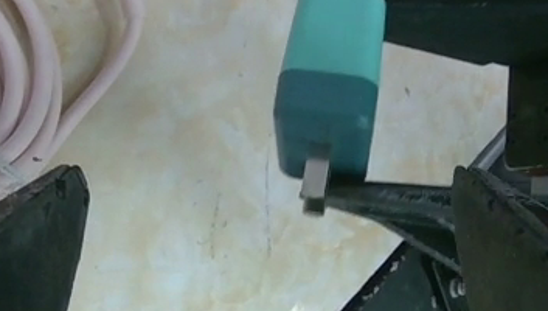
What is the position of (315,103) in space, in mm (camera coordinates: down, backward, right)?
(-14, -177, 11)

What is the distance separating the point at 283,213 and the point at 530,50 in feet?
0.620

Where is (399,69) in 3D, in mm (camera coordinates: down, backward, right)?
(-60, -463, 87)

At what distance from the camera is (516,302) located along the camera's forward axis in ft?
0.369

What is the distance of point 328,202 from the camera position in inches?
7.74

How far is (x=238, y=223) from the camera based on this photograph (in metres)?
0.352

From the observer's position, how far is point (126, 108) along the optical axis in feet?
0.994

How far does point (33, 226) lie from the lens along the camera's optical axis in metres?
0.116

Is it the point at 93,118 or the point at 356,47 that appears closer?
the point at 356,47

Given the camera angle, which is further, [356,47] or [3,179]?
[3,179]

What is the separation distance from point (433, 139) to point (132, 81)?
0.858 ft

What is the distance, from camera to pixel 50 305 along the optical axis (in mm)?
126

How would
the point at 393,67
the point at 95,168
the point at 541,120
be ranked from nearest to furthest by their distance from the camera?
the point at 541,120
the point at 95,168
the point at 393,67

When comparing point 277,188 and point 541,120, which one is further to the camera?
point 277,188

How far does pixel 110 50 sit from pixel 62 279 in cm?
18.1

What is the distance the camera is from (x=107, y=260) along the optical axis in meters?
0.296

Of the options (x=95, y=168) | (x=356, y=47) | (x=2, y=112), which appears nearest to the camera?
(x=356, y=47)

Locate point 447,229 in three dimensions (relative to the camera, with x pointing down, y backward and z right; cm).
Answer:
(2.1, -19.8, 5.0)

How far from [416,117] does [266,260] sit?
175mm

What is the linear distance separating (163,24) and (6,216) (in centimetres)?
22.0

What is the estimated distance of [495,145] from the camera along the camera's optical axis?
22.09 inches

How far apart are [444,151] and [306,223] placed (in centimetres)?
16.2

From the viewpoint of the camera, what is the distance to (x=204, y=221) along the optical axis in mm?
336
